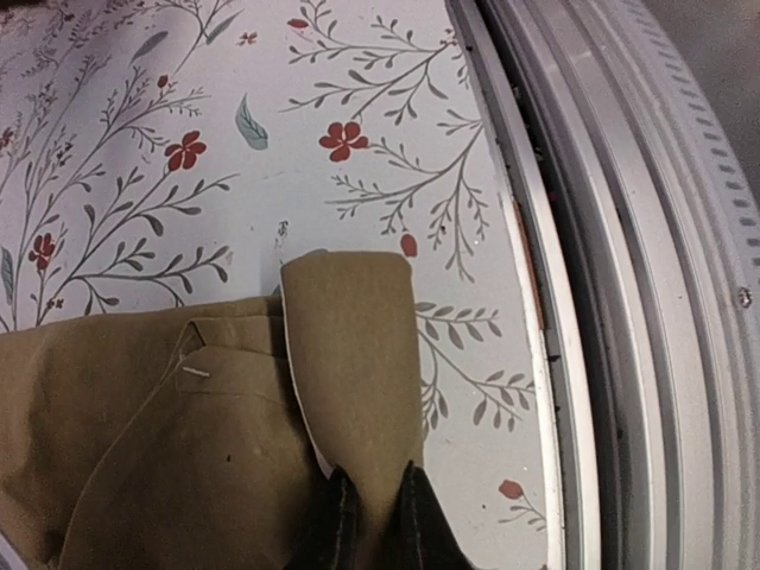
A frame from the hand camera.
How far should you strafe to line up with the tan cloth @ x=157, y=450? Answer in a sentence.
Centering the tool tip on the tan cloth @ x=157, y=450 calls for a sideways translation of 0.064m to the left.
